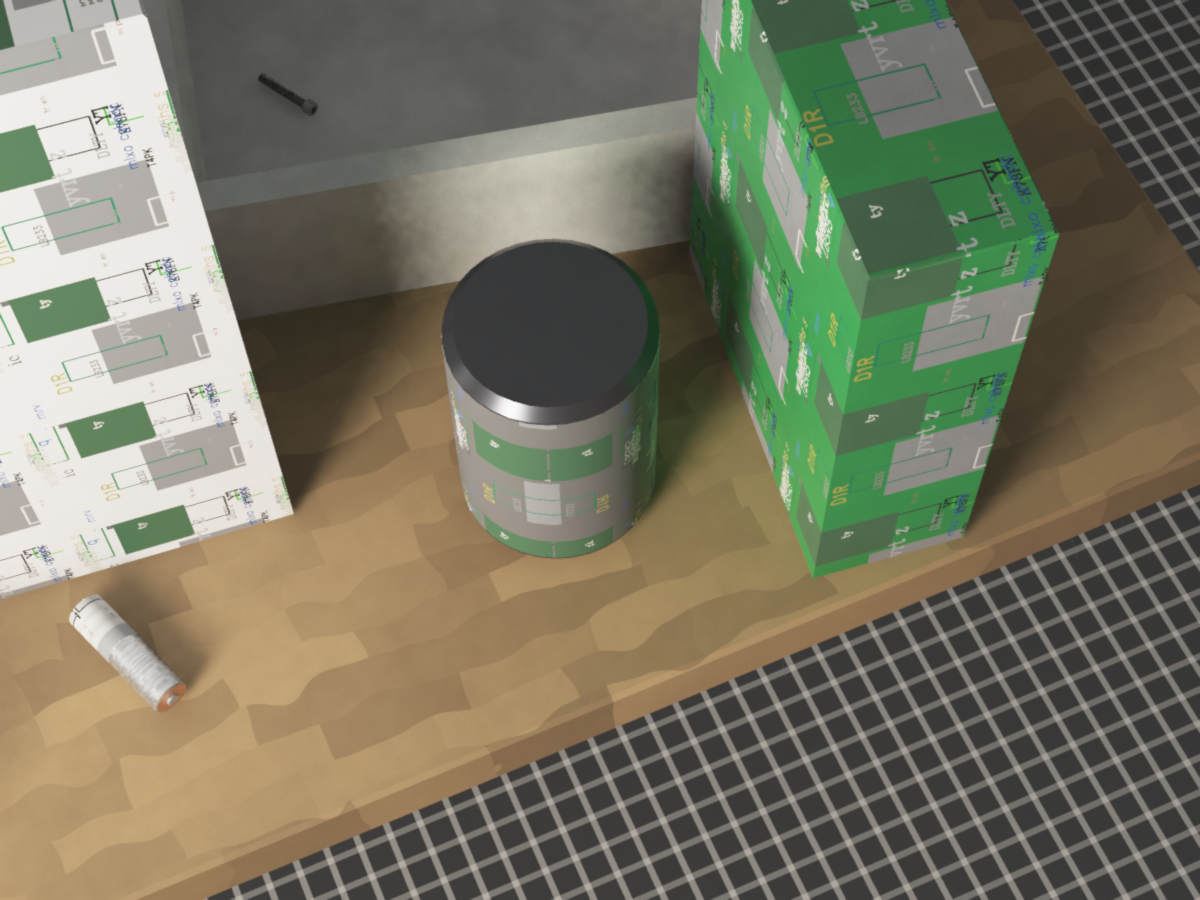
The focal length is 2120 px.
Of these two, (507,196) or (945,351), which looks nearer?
(945,351)

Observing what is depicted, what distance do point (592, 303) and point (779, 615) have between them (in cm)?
14.5

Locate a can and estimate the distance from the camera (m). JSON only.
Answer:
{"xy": [553, 395], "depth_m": 0.703}

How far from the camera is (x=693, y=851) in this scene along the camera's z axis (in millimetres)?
1720

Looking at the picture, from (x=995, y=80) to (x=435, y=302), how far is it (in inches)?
10.20

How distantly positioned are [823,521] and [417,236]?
19.9cm

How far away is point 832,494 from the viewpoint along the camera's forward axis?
73.2 centimetres

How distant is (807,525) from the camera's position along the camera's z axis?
2.547ft

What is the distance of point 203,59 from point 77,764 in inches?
12.50

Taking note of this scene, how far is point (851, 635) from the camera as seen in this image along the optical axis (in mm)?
1811

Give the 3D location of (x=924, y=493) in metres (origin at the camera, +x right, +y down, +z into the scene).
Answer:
(0.115, 0.015, 0.754)

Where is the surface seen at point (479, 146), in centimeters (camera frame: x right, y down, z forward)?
(-4.5, -11.4, 79.6)

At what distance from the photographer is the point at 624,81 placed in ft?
2.957

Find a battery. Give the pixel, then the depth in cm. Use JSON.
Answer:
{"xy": [128, 653], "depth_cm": 76.4}

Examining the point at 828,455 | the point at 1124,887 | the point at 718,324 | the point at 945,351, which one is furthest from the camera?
the point at 1124,887

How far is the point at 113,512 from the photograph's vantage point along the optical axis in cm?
76.3

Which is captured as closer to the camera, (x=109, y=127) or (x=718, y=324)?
(x=109, y=127)

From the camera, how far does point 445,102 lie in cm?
89.7

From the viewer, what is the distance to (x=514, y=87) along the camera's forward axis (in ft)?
2.953
